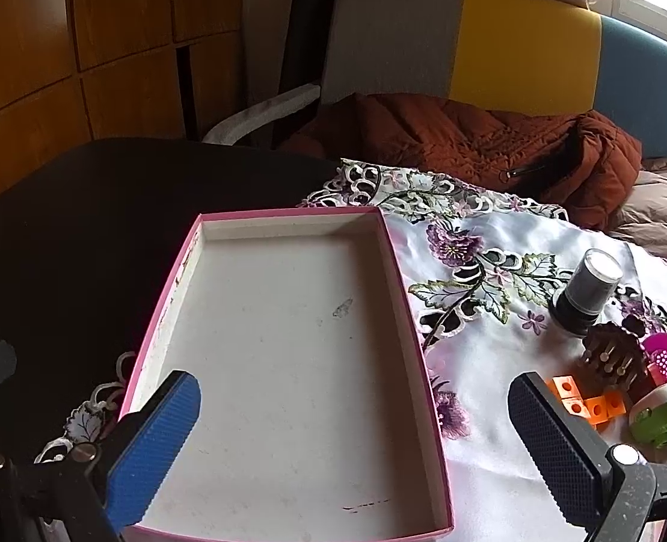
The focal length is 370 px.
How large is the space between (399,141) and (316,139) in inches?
9.43

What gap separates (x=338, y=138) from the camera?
794mm

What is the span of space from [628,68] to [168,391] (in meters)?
1.072

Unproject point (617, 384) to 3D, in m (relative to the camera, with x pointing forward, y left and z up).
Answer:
(0.205, -0.210, -0.086)

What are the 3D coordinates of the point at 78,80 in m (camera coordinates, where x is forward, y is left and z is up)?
(0.720, 0.694, 0.502)

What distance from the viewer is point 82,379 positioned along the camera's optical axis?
24.0 centimetres

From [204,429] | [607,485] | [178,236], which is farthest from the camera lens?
[178,236]

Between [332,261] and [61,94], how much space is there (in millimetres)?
912

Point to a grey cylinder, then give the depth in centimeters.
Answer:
(588, 293), 26.1 centimeters

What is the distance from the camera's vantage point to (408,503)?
0.177 m

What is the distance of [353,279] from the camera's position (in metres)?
0.325

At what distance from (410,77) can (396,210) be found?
2.124 feet

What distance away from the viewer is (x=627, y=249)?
1.208 feet

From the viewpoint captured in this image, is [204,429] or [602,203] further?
[602,203]

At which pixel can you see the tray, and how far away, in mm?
(306, 366), 256 mm

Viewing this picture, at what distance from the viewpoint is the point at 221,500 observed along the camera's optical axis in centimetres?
17.8

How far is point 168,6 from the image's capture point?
875 mm

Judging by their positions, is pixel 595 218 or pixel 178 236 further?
pixel 595 218

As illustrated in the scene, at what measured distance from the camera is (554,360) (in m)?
0.255
